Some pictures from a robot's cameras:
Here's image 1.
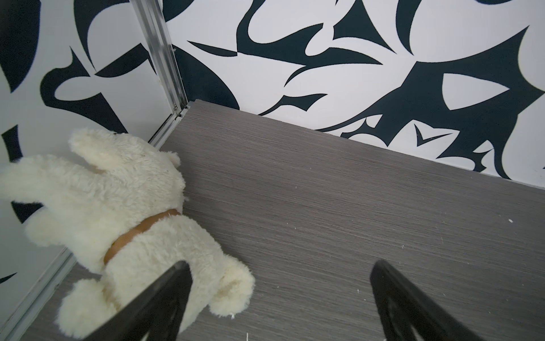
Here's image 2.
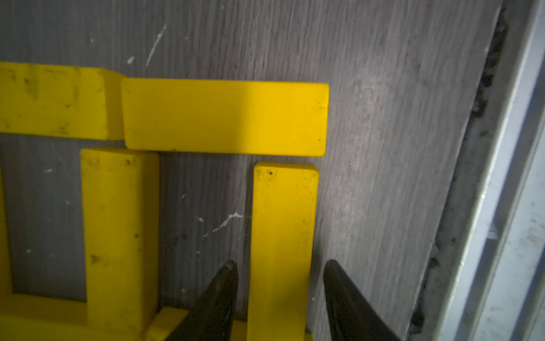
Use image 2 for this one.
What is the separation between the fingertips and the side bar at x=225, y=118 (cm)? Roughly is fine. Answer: Distance from the claw tips to the side bar at x=225, y=118 is estimated at 7 cm.
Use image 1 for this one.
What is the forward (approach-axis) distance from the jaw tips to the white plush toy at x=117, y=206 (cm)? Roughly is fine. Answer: Projected onto the approach axis, the distance from the fingertips to the white plush toy at x=117, y=206 comes to 10 cm.
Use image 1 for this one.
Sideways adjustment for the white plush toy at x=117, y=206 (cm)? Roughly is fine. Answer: The off-center distance of the white plush toy at x=117, y=206 from the gripper centerline is 17 cm left.
